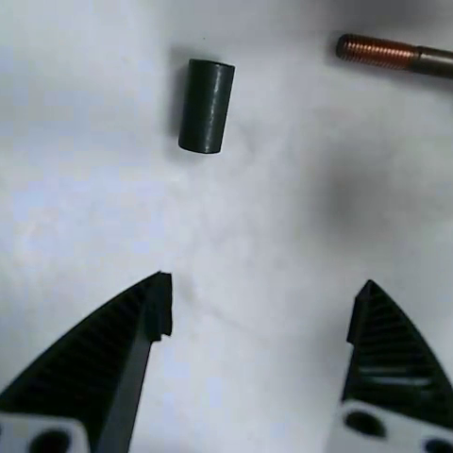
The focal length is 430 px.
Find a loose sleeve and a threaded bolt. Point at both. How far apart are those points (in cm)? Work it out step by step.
Loose sleeve: at (207, 106), depth ~ 16.3 cm
Threaded bolt: at (411, 58), depth ~ 16.3 cm
Gap in the image plane ~ 8.0 cm
Depth gap = 16.3 - 16.3 = 0.0 cm
Distance = sqrt(gap in the image plane**2 + depth gap**2) = sqrt(8.0**2 + 0.0**2) = 8.0 cm
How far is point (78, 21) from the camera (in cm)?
17.7
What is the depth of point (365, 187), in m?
0.195
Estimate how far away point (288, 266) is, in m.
0.211
